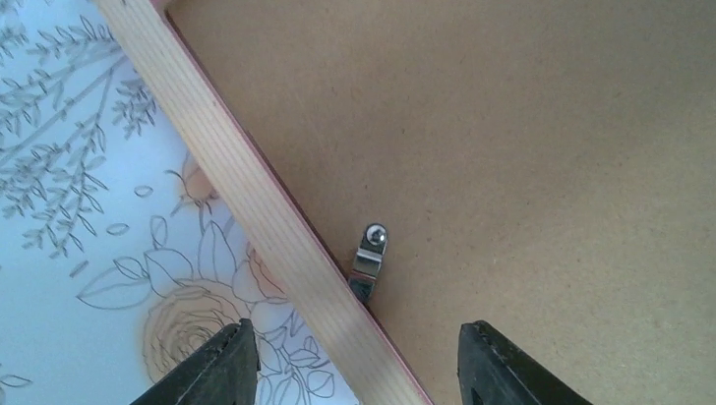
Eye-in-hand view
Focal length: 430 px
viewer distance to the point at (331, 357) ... 11.7cm.
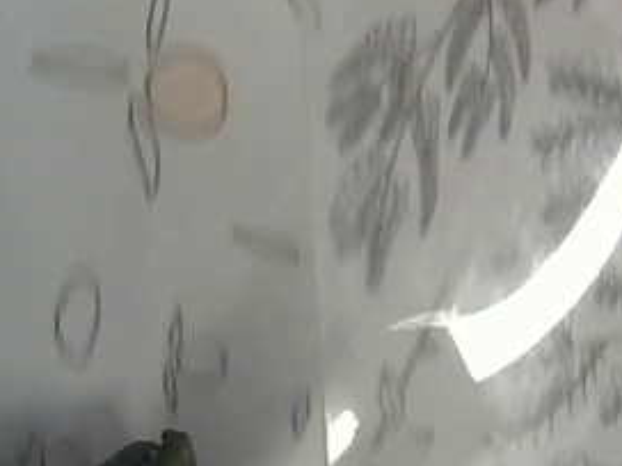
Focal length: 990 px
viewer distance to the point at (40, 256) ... 9.9cm.
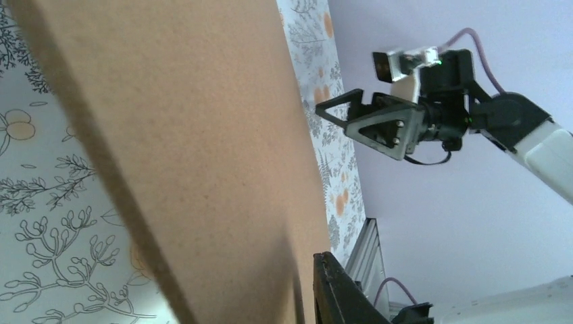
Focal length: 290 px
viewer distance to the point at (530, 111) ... 35.4cm.
